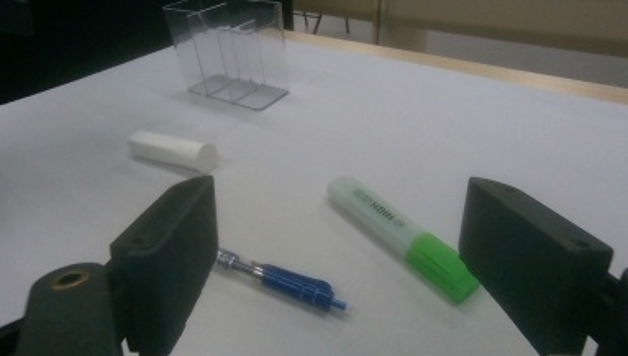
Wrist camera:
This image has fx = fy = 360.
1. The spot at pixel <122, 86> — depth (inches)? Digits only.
18.7
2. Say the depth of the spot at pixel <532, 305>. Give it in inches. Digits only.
3.0
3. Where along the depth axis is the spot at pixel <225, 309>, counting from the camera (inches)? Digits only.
8.1
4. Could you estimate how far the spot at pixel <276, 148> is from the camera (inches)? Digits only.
13.2
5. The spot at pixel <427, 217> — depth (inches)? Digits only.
10.1
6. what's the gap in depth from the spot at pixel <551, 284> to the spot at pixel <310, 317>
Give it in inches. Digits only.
5.1
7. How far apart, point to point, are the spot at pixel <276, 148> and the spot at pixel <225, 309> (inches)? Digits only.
6.6
